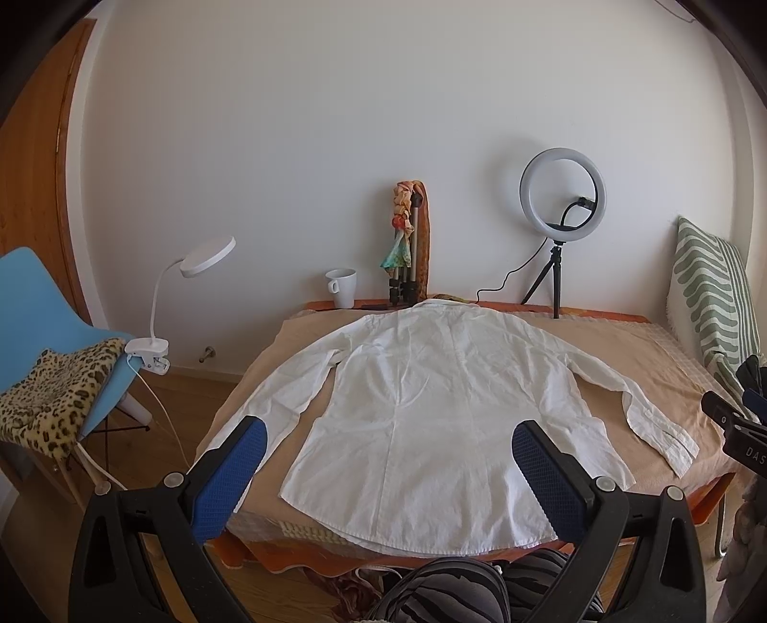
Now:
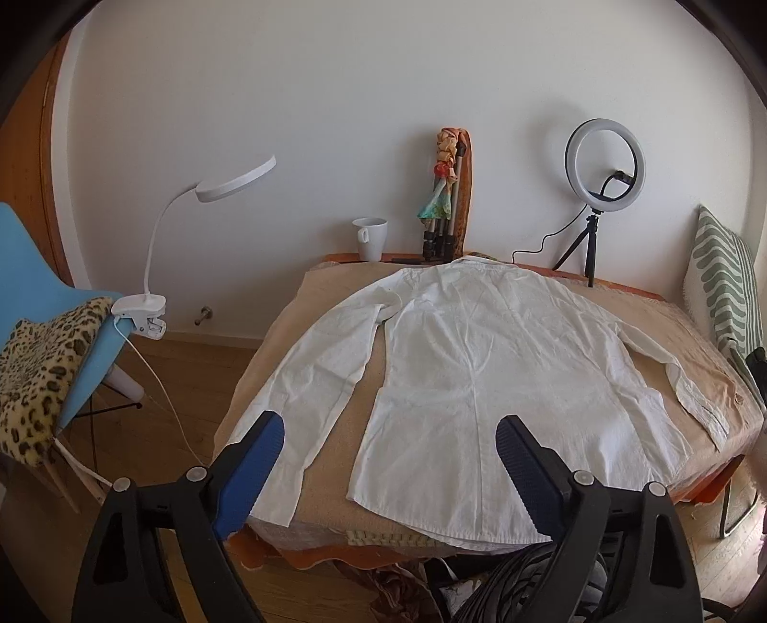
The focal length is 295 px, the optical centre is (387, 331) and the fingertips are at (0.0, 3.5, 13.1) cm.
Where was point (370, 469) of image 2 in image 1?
[299, 477]
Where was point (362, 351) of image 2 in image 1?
[309, 389]
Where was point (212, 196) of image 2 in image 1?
[190, 274]
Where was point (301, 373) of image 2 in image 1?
[262, 405]
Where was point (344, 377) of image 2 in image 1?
[292, 409]
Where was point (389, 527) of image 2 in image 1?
[306, 521]
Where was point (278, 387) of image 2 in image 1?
[245, 415]
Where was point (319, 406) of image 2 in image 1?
[271, 430]
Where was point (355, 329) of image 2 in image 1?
[307, 372]
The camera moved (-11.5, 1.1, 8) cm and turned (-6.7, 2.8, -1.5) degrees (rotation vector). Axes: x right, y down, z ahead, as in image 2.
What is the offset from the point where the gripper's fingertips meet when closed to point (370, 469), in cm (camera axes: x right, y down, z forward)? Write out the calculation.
Match in image 1: (299, 477)
Lens distortion: too large to triangulate
Estimated depth: about 25.3 cm
Right of the camera: about -1.6 cm
Down from the camera: about 12.8 cm
Offset = (right, down, depth) - fingertips = (-1.6, 12.8, 25.3) - (0.0, 3.5, 13.1) = (-1.6, 9.3, 12.2) cm
Between the fingers? no
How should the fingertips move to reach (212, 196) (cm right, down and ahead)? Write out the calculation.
Match in image 1: (190, 274)
Lens distortion: too large to triangulate
Estimated depth: about 23.6 cm
Right of the camera: about -17.8 cm
Down from the camera: about -13.7 cm
Offset = (right, down, depth) - fingertips = (-17.8, -13.7, 23.6) - (0.0, 3.5, 13.1) = (-17.8, -17.2, 10.5) cm
Between the fingers? no
